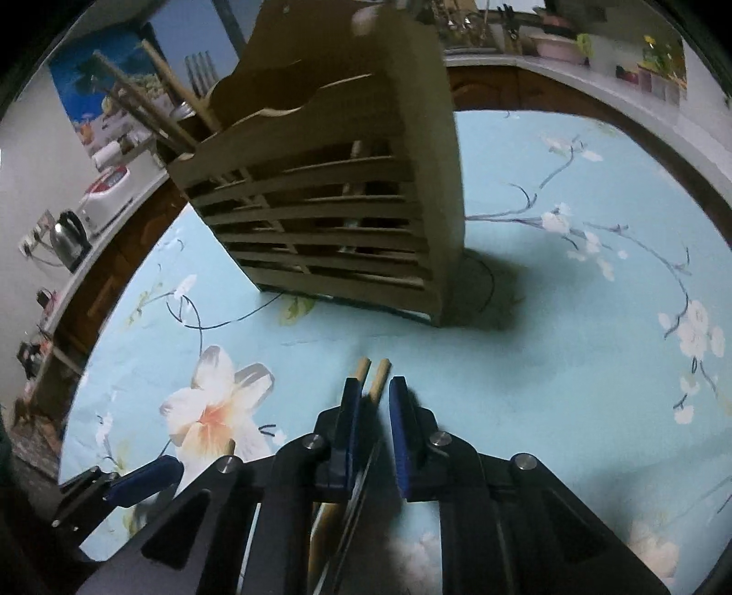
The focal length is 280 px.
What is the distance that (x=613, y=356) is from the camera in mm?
99

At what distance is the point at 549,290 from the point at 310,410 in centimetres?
14.0

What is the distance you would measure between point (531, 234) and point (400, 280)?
0.334 feet

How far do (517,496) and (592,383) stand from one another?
7.5cm

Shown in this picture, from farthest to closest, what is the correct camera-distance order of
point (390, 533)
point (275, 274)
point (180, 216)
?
point (180, 216), point (275, 274), point (390, 533)

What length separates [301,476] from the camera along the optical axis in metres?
0.07

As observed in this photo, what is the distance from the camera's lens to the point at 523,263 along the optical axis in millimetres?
147

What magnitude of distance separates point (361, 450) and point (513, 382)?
0.07 meters

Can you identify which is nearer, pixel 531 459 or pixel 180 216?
pixel 531 459

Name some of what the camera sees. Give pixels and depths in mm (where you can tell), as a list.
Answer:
- kettle [68,238]
- light blue tablecloth [572,366]: 105 mm

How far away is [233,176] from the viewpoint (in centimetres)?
10.7

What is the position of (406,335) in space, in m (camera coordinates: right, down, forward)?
(0.017, 0.011, 0.143)

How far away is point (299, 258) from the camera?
0.14 meters

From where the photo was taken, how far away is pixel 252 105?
86 millimetres

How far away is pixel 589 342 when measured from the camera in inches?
4.25

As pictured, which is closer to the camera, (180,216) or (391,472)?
(391,472)

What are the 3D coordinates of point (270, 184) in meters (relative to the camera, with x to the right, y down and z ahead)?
(-0.043, -0.054, 0.103)

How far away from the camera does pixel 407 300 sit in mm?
137
